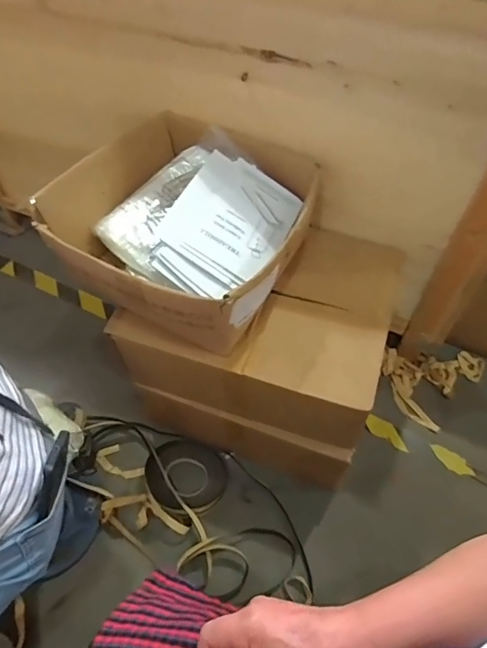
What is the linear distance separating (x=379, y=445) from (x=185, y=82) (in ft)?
2.709

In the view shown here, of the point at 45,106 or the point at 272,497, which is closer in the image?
the point at 272,497

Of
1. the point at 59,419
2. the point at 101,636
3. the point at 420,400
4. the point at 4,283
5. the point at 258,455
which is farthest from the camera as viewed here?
the point at 4,283

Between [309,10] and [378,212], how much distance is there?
0.351 meters

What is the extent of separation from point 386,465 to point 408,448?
0.065m

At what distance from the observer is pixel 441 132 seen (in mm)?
685

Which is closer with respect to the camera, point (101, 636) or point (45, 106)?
point (101, 636)

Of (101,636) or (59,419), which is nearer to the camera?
(101,636)

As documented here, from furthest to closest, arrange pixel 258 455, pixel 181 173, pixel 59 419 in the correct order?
pixel 258 455 > pixel 181 173 > pixel 59 419

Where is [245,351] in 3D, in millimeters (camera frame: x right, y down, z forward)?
(4, 45, 747)

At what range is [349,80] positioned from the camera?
0.676 metres

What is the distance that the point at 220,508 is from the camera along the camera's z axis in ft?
3.007

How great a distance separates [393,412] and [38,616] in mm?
806

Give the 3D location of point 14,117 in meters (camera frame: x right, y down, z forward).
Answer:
(-0.584, -0.527, 1.152)

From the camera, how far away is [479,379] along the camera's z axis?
3.553 ft

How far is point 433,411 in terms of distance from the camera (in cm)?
102.7

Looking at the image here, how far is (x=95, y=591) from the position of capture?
841 millimetres

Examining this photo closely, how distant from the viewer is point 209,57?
0.739 meters

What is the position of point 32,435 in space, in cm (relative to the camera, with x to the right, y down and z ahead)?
(-26.2, 13.8, 56.2)

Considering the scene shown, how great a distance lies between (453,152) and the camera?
70.1cm

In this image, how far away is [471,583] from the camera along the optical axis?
0.312m

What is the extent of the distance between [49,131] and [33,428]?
3.003 ft

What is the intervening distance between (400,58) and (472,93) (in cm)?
10.9
